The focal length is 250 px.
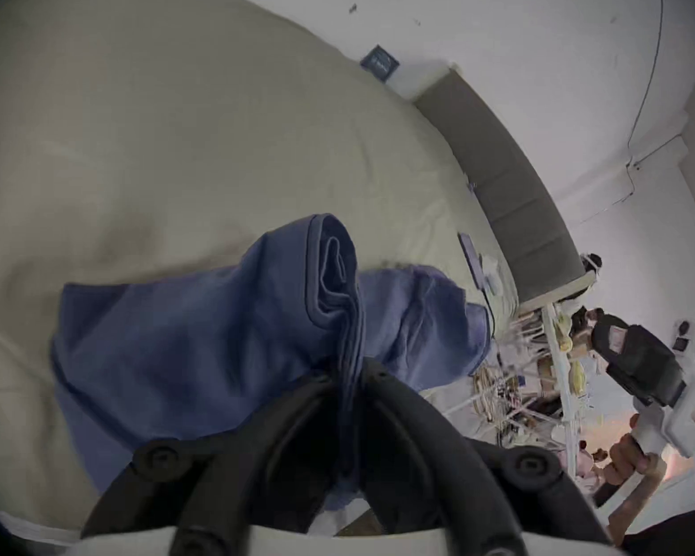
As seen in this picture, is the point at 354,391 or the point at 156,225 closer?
the point at 354,391

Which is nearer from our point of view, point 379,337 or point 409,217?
point 379,337

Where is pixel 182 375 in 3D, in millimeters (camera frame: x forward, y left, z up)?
(125, 99, -61)

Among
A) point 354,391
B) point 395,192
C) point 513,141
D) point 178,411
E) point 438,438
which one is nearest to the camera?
point 438,438

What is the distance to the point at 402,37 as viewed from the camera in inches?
30.07

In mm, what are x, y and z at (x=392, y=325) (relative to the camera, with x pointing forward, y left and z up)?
(255, -46, -50)

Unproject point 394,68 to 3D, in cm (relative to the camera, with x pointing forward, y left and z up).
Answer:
(93.2, -22.6, 102.1)

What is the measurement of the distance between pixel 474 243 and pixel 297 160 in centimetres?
60.4

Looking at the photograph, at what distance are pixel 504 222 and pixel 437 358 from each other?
0.777 m

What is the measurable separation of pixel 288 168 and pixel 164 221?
0.163m

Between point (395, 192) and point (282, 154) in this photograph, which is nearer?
point (282, 154)

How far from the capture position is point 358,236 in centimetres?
32.2

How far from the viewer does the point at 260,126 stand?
266 millimetres

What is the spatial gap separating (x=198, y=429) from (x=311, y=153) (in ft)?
1.090

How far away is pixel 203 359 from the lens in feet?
0.438

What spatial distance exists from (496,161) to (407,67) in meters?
0.669

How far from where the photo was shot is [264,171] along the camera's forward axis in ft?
0.812

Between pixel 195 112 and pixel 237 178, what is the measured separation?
101 mm

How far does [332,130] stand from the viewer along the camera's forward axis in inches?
15.12

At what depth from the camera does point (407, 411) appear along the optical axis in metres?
0.070

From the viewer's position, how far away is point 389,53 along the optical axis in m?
0.843

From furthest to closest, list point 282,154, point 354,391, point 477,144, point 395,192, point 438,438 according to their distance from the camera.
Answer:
point 477,144
point 395,192
point 282,154
point 354,391
point 438,438

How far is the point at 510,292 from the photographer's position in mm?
773
